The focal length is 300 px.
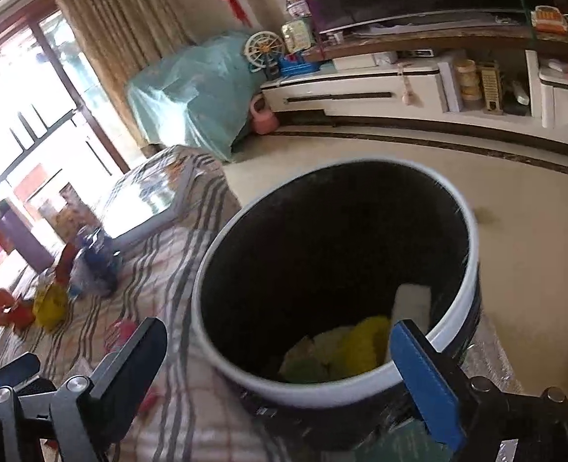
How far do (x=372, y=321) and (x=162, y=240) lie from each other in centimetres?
25.0

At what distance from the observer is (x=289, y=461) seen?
5.83 inches

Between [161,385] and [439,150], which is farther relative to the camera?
[439,150]

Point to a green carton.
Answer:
(309, 357)

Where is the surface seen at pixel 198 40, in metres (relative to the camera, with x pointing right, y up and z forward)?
(-0.792, 1.794, 2.366)

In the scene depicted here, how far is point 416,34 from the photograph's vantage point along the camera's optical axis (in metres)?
0.947

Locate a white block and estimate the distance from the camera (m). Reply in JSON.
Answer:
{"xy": [410, 300], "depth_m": 0.215}

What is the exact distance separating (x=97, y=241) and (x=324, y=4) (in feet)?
4.977

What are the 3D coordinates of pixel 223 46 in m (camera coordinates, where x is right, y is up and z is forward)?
(-0.397, 1.239, 1.732)

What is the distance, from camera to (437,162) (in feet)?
3.395

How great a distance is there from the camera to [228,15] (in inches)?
73.60

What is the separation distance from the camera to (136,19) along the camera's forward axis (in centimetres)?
194.3

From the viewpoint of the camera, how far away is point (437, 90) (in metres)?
1.001

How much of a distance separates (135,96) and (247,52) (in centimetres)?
102.1

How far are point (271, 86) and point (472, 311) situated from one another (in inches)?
71.58

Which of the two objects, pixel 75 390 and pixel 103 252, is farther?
pixel 103 252

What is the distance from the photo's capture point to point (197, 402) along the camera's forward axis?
16.3 cm

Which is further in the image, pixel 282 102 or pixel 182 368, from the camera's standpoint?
pixel 282 102

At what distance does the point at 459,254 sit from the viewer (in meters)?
0.168
